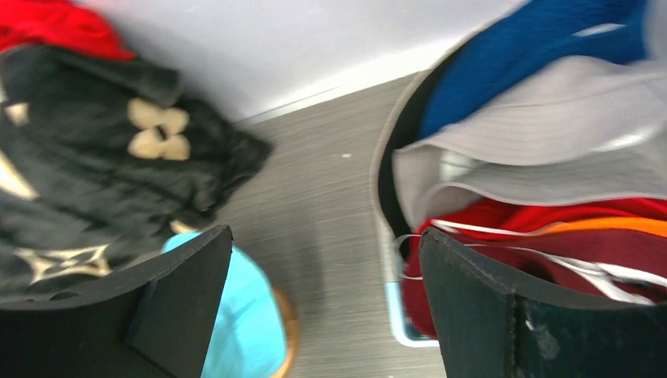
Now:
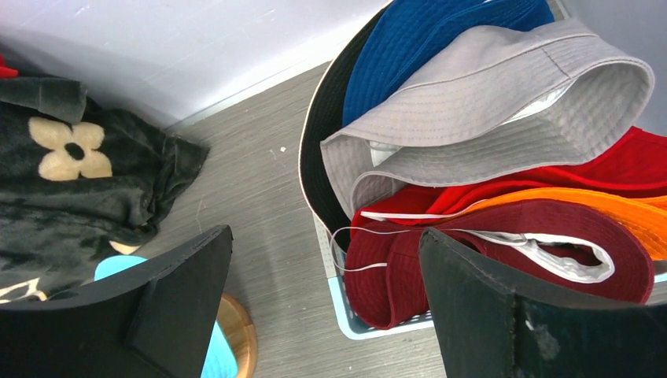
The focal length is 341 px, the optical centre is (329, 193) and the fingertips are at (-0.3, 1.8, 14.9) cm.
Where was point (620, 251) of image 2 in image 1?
out of view
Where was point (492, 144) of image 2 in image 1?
[580, 170]
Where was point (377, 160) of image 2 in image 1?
[458, 173]
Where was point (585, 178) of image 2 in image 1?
out of view
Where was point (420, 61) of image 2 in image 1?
[511, 83]
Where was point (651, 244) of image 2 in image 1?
out of view
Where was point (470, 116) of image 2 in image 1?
[561, 140]
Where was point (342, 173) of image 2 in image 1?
[415, 182]
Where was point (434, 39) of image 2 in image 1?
[529, 65]
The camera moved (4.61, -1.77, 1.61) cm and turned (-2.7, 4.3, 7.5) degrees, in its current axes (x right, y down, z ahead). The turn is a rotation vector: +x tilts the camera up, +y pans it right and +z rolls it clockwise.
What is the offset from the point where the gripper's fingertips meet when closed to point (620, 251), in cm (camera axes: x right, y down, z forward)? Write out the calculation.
In image 1: out of view, so can't triangulate
Depth ~ 24.9 cm
Right of the camera ~ 21.5 cm
Down from the camera ~ 4.3 cm
Offset = (right, down, depth) - fingertips = (21.5, 4.3, 24.9) - (-0.3, 1.8, 14.9) = (21.8, 2.5, 10.0) cm
If I closed now, would that point be between the fingertips? no
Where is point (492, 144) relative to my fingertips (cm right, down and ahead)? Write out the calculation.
In image 1: (580, 170)
Lens distortion: small
Without the rotation = (580, 170) rotated by (2.7, -4.3, -7.5) degrees = (538, 126)
Shift in x = 538 - 492 = 46 px
Pixels from centre = 538 - 329 = 209 px
Depth = (focal length * move right - pixels from centre * move ahead) / shift = (341 * 4.61 - 209 * 1.61) / 46 = (1572.01 - 336.49) / 46 = 1235.52 / 46 = 26.9 cm
Right of the camera = (x - centre x) * depth / focal length = (492 - 329) * 26.9 / 341 = 12.9 cm
Down from the camera = (y - centre y) * depth / focal length = (144 - 193) * 26.9 / 341 = -3.9 cm
Offset = (right, down, depth) - fingertips = (12.9, -3.9, 26.9) - (-0.3, 1.8, 14.9) = (13.2, -5.7, 12.0) cm
If I closed now, would that point be between the fingertips? no
